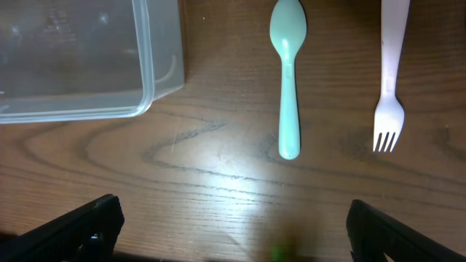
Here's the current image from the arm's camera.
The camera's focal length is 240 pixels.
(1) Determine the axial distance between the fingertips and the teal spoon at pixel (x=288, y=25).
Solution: About 0.164 m.
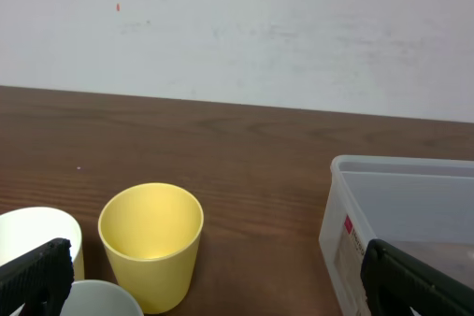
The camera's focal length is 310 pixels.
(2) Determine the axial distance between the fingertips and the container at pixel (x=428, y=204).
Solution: About 0.177 m.
